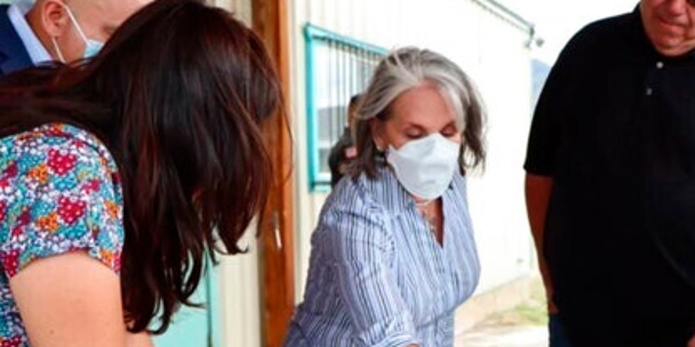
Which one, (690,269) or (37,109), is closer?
(37,109)

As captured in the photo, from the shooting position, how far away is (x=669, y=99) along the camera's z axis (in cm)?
218

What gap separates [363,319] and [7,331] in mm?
777

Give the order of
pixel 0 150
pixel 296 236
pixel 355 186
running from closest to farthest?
pixel 0 150, pixel 355 186, pixel 296 236

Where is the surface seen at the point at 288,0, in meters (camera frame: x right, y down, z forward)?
(-0.33, -0.97, 5.58)

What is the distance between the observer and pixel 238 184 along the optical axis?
3.72 ft

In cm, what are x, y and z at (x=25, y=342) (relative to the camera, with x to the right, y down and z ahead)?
(-37, 20, 116)

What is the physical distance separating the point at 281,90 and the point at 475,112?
1.00 metres

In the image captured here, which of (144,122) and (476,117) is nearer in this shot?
(144,122)

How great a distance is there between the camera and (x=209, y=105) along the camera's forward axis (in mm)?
1104

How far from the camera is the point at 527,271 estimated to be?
11.8m

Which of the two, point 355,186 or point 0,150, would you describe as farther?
point 355,186

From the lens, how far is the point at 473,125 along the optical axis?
6.98 feet

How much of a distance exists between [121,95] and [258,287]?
14.7ft

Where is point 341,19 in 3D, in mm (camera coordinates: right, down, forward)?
(-37, -1018, 6491)

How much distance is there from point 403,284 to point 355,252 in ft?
0.43

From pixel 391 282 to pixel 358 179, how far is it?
25 cm

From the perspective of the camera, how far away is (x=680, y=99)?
2167mm

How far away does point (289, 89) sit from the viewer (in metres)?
5.60

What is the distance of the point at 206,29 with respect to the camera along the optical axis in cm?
112

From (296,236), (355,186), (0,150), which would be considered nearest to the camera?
(0,150)

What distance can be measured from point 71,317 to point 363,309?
2.83 ft

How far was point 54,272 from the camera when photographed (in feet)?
3.24
